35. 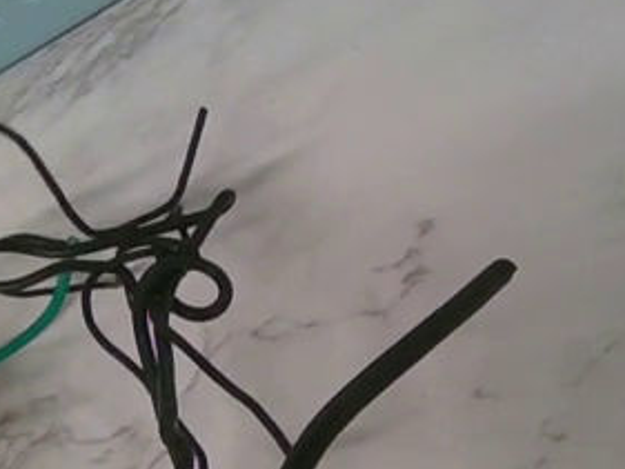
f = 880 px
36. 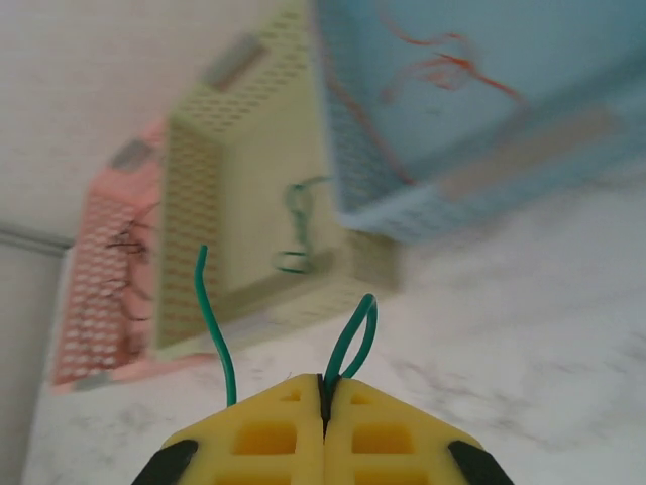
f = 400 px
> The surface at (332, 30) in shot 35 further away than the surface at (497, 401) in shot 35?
yes
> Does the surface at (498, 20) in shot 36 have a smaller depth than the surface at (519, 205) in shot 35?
no
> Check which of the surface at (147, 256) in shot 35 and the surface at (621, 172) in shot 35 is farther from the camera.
the surface at (147, 256) in shot 35
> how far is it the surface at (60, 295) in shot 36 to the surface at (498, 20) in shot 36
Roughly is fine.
82 cm
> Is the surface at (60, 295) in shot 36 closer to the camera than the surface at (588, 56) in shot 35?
no
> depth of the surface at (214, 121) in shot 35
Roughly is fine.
21 cm
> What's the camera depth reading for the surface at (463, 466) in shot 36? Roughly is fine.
6 cm
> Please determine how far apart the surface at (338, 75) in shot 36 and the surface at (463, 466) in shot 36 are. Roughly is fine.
31 cm
